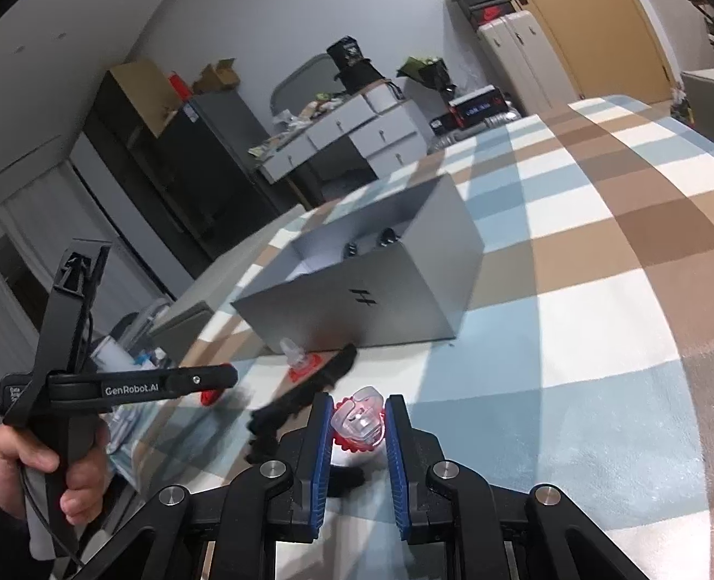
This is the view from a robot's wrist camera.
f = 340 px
Q1. How much distance separates the camera from point 274,536?
A1. 62 millimetres.

Q2. what depth is point 241,203 at
A2. 2135 millimetres.

Q3. Can you tell how far point 592,193 is from the camera?
A3. 208 millimetres.

